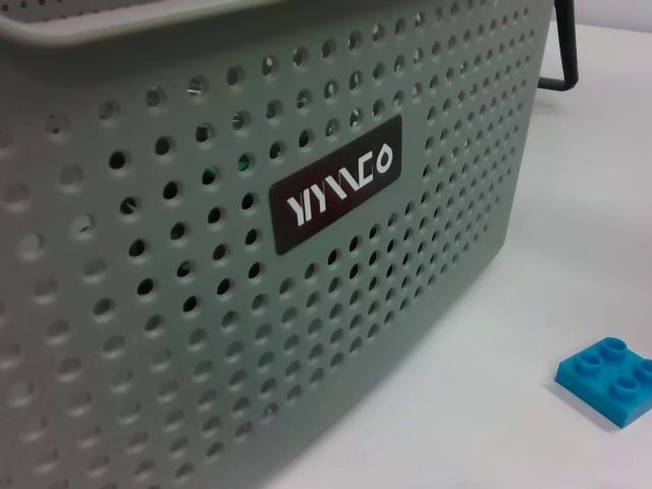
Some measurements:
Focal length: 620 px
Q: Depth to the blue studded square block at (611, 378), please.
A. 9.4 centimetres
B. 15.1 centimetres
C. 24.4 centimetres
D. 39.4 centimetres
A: C. 24.4 centimetres
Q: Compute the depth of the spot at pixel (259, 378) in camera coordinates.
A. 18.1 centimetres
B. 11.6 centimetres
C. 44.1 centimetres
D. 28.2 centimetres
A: A. 18.1 centimetres
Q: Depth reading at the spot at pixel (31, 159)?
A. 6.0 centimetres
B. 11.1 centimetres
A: B. 11.1 centimetres
